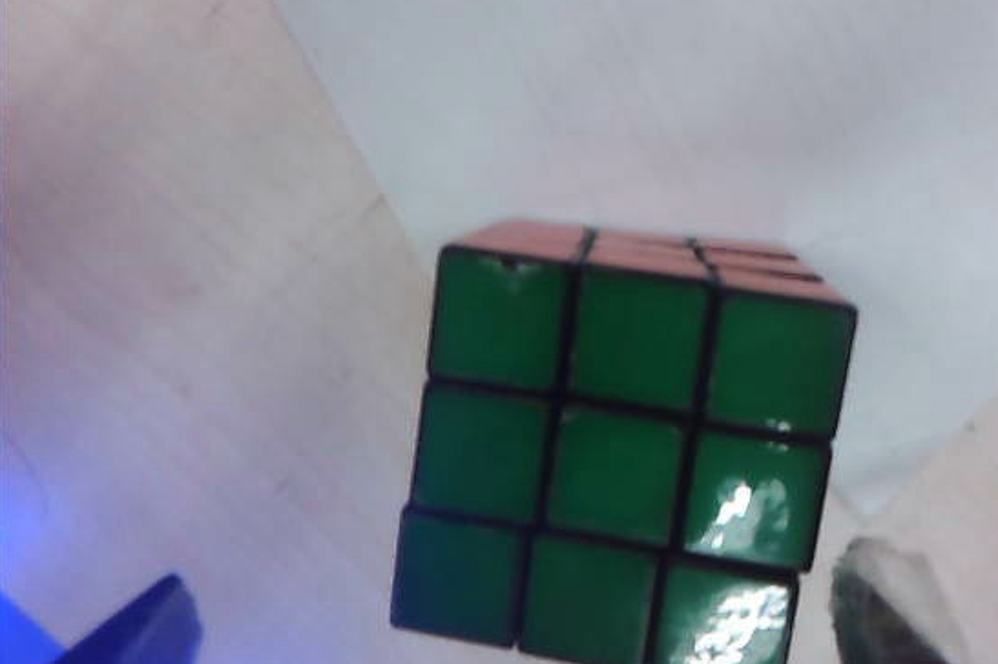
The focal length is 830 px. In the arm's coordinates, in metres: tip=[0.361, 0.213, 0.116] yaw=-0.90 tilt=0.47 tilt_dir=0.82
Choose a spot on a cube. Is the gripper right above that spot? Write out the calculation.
Cube: at (626, 477)
Spot straight below the gripper: (543, 507)
Offset right in the picture ~ 0.012 m
Offset up in the picture ~ 0.005 m
Picture right, in the arm's axes = (cos(yaw), sin(yaw)) = (cos(-0.90), sin(-0.90)) = (0.622, -0.783)
Picture up, in the arm's axes = (-sin(yaw), cos(yaw)) = (0.783, 0.622)
Move = offset right * picture right + offset up * picture up = 0.012 * (0.622, -0.783) + 0.005 * (0.783, 0.622) = (0.011, -0.006) m
Target = tip + move = (0.361, 0.213) + (0.011, -0.006) = (0.372, 0.207) m
Length of the move = sqrt(0.011**2 + (-0.006)**2) = 0.013 m
Lined up (within 0.02 m)? 0.013 < 0.02, so yes
